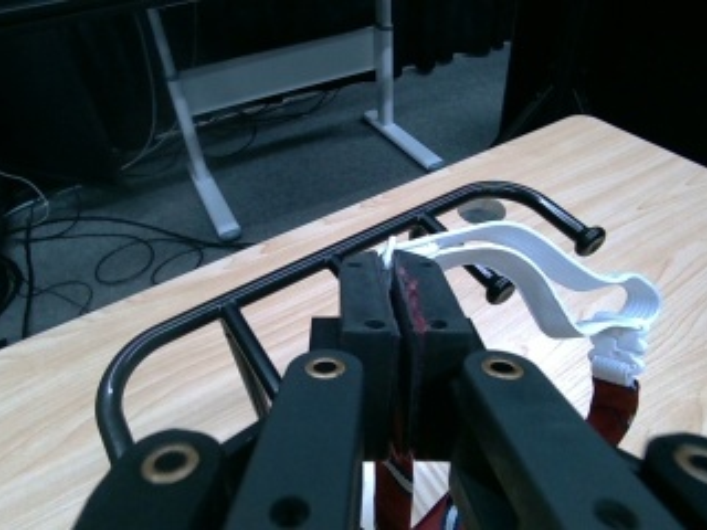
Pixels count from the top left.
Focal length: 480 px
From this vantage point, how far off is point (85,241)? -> The camera is 1.496 m from point (85,241).
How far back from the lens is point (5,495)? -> Maybe 0.312 m.
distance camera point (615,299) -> It's roughly 0.410 m from the lens.
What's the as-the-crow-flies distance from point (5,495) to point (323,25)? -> 1.675 m
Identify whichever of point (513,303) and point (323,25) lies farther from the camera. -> Point (323,25), I'd say.
